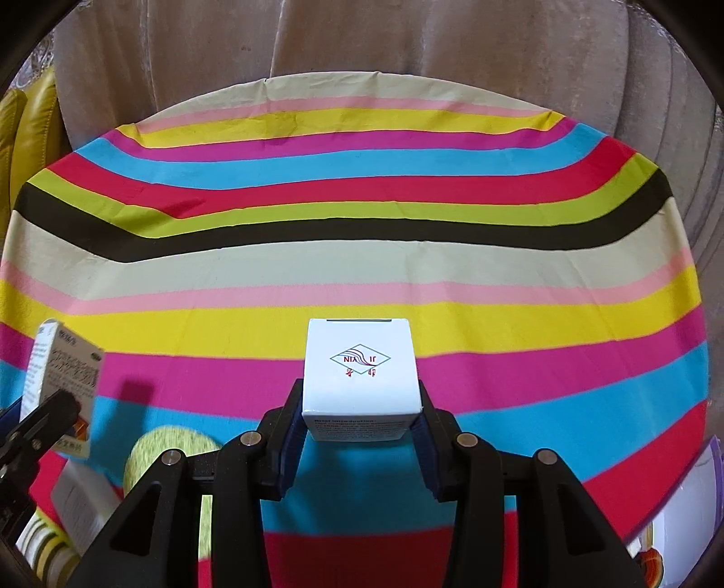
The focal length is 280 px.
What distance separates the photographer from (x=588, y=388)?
15.3 centimetres

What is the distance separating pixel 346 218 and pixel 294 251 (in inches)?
2.95

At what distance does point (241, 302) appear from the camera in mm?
207

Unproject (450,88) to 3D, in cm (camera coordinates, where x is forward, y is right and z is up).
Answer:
(35.1, 16.2, 39.3)

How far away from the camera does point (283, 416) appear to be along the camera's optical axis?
8.9 cm

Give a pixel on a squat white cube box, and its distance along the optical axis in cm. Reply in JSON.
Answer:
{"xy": [360, 369], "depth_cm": 9.7}

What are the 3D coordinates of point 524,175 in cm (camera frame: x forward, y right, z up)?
(33.1, 25.4, 20.9)

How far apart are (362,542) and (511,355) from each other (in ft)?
0.50

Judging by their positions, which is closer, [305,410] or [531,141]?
[305,410]

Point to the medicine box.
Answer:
(63, 385)

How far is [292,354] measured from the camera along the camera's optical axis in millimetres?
177

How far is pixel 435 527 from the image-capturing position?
0.352 ft

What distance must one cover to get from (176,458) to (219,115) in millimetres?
505

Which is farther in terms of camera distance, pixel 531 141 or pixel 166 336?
pixel 531 141

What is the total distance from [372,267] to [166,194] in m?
0.32

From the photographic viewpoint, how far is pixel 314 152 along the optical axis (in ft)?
1.23

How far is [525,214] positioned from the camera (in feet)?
0.98

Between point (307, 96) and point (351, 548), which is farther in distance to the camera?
point (307, 96)

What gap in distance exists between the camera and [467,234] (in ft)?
0.89
